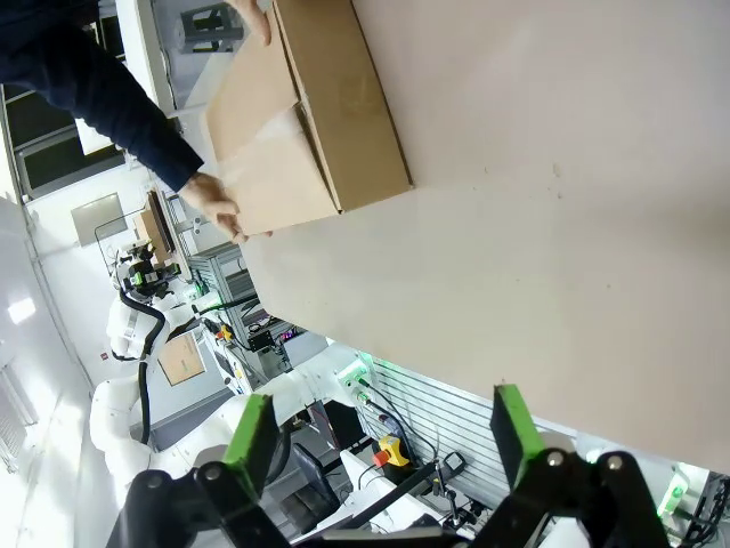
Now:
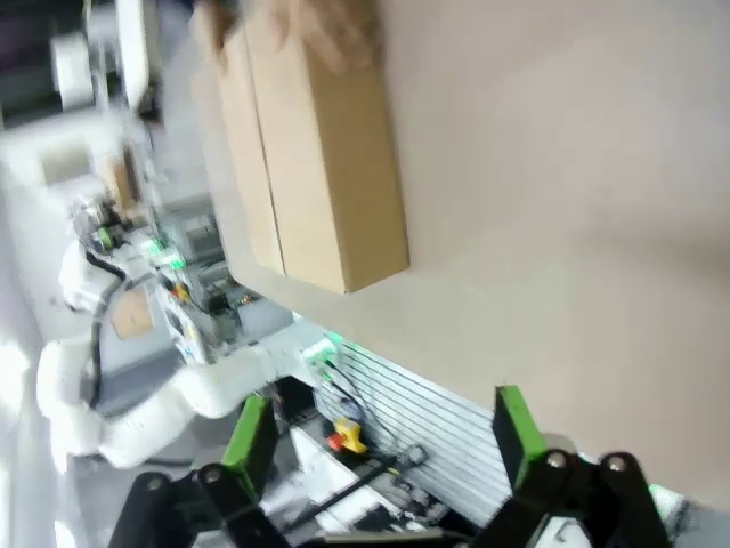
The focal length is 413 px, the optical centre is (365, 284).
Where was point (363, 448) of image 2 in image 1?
[404, 461]
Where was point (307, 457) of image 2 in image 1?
[356, 477]
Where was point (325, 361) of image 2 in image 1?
[359, 380]
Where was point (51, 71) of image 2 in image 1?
[74, 135]
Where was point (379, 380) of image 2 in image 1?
[412, 393]
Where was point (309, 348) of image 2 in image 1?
[343, 370]
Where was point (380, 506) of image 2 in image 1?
[427, 516]
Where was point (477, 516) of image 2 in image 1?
hidden
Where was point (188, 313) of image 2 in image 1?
[235, 353]
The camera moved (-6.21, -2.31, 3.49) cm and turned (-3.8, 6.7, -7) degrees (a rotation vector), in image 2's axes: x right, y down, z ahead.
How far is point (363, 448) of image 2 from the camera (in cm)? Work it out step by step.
Match in image 1: (404, 461)
Lens distortion: too large to triangulate
Depth ≈ 106.1 cm
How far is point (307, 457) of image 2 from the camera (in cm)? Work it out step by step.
Match in image 1: (356, 477)
Lens distortion: too large to triangulate
Depth ≈ 121.6 cm
